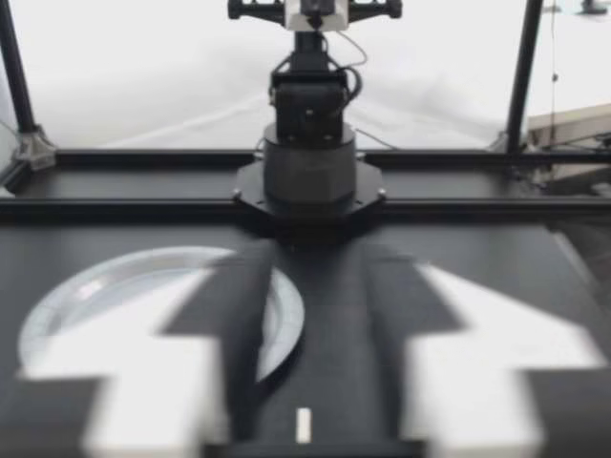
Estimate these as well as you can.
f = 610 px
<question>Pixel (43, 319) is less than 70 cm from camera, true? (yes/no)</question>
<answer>yes</answer>
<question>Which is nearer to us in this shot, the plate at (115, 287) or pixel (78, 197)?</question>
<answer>the plate at (115, 287)</answer>
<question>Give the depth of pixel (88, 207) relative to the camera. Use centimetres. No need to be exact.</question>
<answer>73 cm</answer>
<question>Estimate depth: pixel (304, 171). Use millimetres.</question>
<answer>674 mm</answer>
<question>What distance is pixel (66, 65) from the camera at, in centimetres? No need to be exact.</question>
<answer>93 cm</answer>
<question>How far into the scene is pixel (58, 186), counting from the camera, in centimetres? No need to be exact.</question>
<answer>79 cm</answer>
